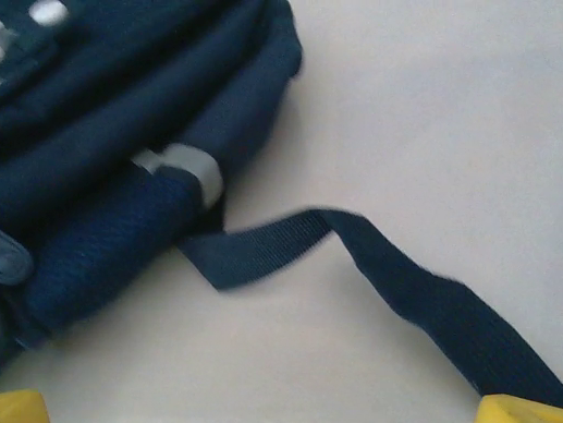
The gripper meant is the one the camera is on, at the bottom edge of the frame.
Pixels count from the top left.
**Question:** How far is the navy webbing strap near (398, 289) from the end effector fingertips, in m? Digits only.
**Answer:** 0.067

